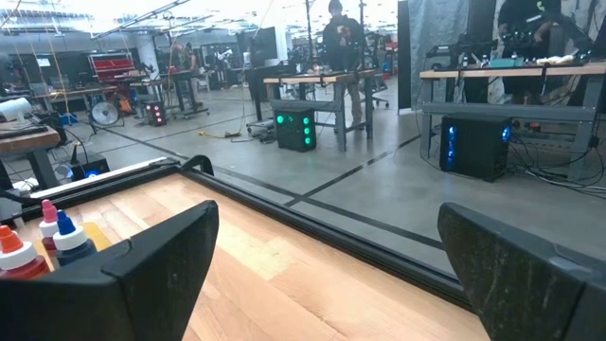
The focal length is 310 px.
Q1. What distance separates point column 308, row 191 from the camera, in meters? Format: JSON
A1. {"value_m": 2.49}

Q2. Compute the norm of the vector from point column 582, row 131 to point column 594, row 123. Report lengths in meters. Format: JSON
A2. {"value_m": 0.08}

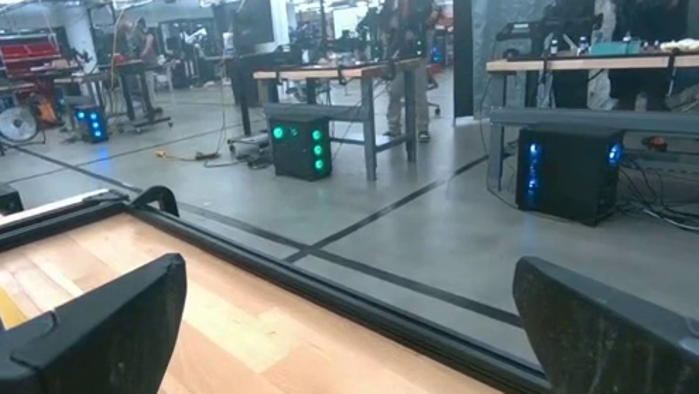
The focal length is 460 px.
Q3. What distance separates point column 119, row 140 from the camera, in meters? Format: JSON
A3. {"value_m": 4.81}

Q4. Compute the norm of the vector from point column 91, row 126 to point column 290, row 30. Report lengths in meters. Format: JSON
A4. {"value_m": 2.49}

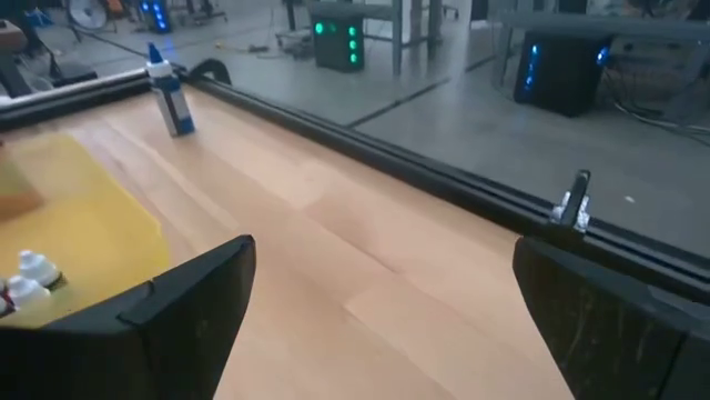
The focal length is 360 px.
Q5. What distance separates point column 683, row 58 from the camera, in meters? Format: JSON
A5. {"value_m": 2.20}

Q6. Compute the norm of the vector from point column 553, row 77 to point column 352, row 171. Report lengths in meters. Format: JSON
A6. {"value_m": 2.44}

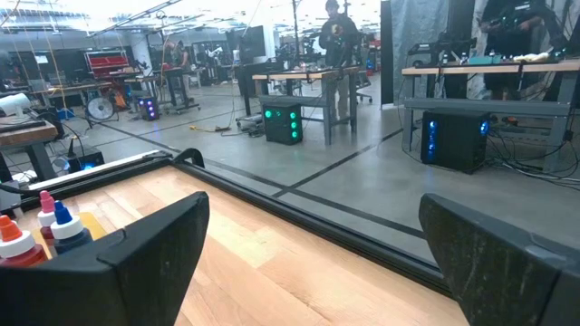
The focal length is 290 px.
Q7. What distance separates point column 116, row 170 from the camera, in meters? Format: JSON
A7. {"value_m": 0.72}

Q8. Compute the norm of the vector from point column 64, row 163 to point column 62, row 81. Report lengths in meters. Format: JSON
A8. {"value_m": 2.84}

